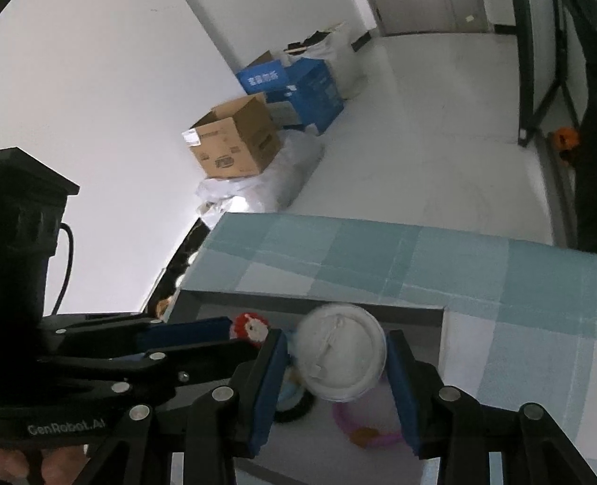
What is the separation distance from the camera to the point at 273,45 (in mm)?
1198

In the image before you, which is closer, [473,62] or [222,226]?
[222,226]

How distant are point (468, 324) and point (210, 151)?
942 mm

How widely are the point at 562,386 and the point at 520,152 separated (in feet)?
2.85

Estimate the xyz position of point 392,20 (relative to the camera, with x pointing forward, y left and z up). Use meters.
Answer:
(1.654, -0.638, 1.719)

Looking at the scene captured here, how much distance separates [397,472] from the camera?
0.12 m

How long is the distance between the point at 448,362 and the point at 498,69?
5.061 feet

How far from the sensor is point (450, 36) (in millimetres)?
1436

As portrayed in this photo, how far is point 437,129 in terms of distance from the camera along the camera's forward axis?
89.5cm

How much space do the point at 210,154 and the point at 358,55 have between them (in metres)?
1.42

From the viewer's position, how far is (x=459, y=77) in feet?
3.48

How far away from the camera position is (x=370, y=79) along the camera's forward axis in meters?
1.34

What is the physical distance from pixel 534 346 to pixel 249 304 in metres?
0.18

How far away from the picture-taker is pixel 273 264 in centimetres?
26.1

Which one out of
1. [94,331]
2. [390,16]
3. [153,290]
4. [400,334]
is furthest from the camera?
[390,16]

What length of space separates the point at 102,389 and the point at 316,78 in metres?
1.23

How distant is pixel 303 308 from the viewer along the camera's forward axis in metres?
0.16

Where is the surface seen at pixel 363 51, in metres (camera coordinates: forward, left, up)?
(1.705, -0.412, 1.372)

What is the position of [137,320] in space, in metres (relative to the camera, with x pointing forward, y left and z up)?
(0.149, 0.097, -0.043)

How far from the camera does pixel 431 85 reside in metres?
1.09

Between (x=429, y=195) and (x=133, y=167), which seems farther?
(x=133, y=167)

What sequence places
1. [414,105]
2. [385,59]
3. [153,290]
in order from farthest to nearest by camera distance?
[385,59] > [414,105] > [153,290]

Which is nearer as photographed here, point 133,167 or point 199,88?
point 133,167
